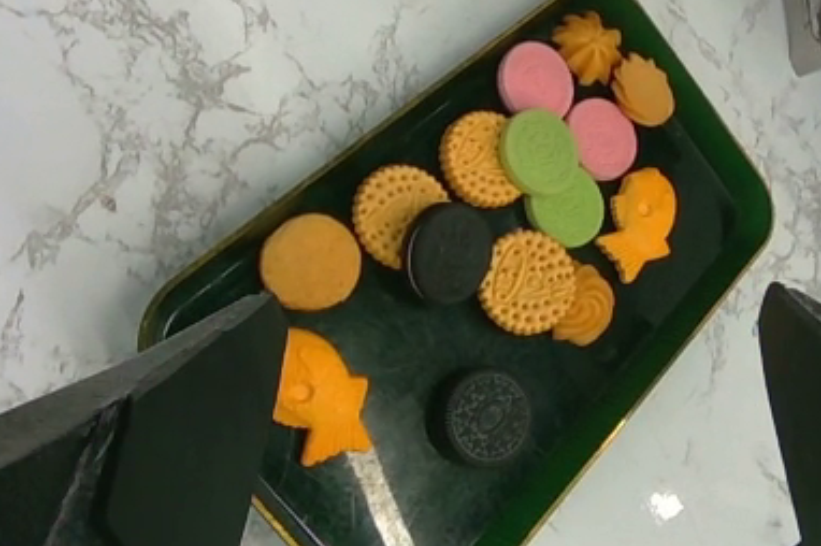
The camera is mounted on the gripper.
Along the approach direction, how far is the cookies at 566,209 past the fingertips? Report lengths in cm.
18.9
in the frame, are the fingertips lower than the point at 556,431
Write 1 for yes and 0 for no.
0
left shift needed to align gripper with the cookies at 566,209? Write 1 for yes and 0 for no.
0
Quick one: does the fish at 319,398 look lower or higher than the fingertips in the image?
lower
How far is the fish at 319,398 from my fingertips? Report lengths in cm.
21.5
